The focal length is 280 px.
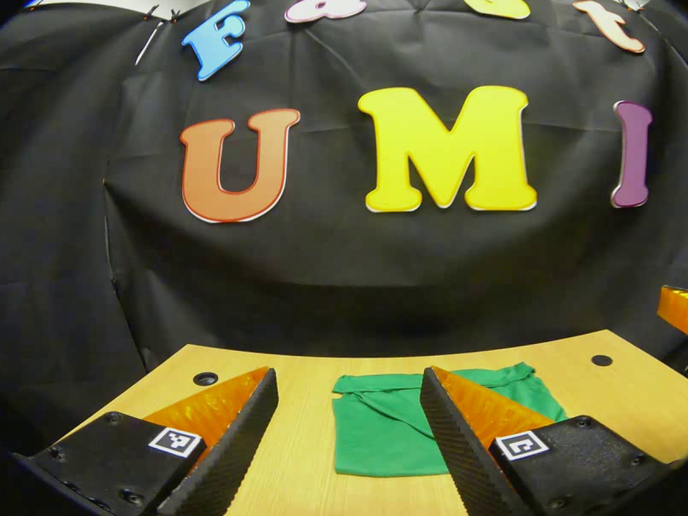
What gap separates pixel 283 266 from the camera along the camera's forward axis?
50.5 centimetres

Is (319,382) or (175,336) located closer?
(319,382)

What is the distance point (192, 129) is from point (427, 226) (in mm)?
561

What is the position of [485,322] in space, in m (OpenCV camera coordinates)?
(0.291, 0.148, 0.491)

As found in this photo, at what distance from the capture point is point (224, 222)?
20.14 inches

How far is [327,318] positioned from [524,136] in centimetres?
58.3

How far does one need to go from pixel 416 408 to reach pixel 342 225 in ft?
1.24

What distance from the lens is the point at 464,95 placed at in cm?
40.8

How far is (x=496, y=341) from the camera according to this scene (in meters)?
0.50

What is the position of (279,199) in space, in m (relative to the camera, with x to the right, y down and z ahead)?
(-0.119, -0.123, 0.486)

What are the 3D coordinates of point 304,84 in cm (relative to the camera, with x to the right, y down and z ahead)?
(-8.1, -40.0, 44.6)

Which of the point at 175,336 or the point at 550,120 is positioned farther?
the point at 175,336

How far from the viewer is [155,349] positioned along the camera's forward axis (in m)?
0.59

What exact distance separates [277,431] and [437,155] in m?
0.59

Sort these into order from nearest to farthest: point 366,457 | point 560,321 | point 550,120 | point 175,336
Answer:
point 366,457, point 550,120, point 560,321, point 175,336

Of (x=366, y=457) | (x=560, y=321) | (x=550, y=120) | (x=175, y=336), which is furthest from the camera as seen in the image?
(x=175, y=336)

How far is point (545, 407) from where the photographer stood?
0.29m

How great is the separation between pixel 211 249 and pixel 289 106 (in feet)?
1.20

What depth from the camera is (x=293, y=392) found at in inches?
17.24

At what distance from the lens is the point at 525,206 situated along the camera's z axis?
1.427 ft

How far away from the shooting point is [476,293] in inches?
18.96

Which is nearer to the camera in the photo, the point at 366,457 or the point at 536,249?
the point at 366,457

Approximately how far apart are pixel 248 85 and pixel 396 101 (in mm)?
324
